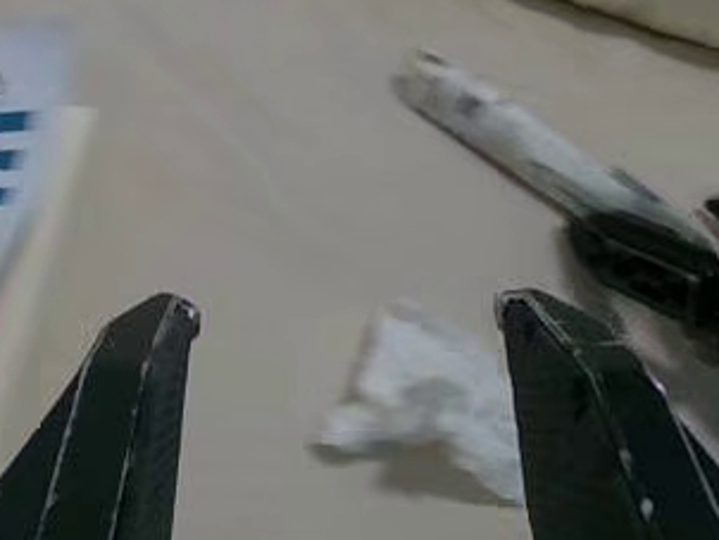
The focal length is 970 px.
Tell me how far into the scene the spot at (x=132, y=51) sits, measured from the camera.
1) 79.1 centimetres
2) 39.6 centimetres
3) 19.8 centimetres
2)

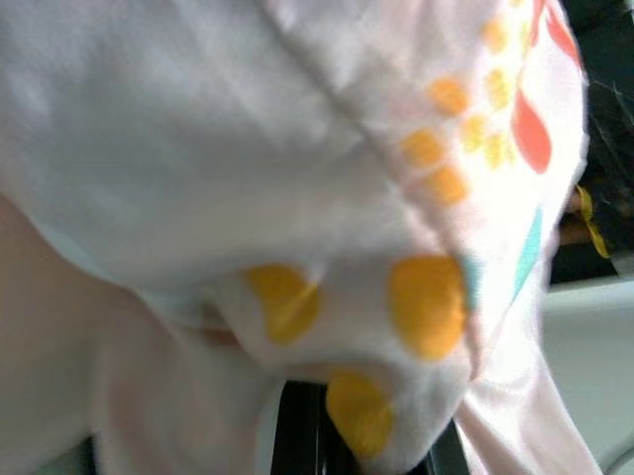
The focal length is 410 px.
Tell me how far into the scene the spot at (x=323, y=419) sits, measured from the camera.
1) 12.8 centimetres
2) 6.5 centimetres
2)

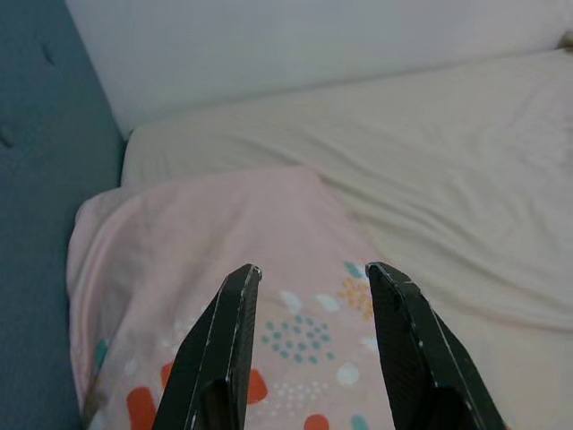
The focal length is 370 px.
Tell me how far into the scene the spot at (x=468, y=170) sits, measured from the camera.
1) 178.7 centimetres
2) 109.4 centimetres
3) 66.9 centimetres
3)

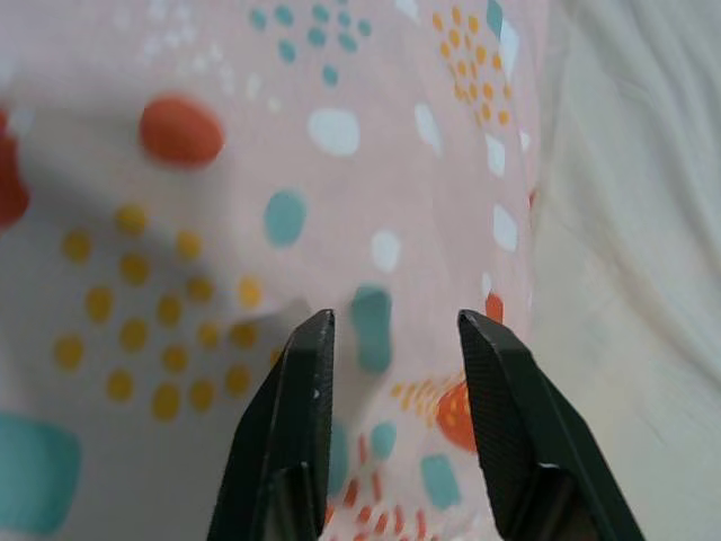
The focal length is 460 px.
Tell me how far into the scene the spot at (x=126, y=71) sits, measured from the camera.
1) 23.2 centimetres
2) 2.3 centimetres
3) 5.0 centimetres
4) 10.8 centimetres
4)

